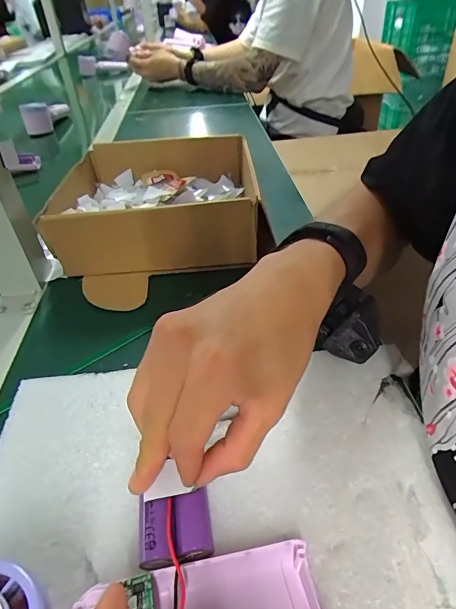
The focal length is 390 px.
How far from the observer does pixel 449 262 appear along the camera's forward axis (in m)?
0.216

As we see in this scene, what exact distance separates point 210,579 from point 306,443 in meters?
0.093

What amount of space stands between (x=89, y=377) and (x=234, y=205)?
194mm

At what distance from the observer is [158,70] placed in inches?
41.72

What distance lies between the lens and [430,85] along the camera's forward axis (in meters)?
2.286

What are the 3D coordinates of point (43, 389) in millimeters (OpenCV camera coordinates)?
(-134, 61, 283)

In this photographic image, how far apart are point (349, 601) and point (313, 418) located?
9.7cm

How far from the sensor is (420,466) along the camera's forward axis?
22.3 cm

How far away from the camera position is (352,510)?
210mm

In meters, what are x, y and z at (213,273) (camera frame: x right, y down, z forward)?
(-0.015, -0.032, 0.402)

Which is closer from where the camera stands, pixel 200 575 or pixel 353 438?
pixel 200 575

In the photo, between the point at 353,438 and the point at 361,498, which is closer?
the point at 361,498

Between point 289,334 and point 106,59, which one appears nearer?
point 289,334

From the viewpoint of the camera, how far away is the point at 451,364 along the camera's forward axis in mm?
208

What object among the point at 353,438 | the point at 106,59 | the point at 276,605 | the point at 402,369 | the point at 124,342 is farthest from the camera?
the point at 106,59

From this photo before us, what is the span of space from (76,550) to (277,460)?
0.388 ft

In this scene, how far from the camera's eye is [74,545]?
0.206 metres

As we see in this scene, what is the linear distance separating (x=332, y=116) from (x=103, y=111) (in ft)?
3.475

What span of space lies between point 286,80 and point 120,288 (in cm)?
92.1

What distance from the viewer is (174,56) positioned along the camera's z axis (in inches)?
41.90

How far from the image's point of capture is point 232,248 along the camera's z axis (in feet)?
1.276

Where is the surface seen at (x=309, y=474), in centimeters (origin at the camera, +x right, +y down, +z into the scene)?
(4.7, 9.8, 22.6)

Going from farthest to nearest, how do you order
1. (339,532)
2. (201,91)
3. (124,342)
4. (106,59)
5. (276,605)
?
(106,59) → (201,91) → (124,342) → (339,532) → (276,605)
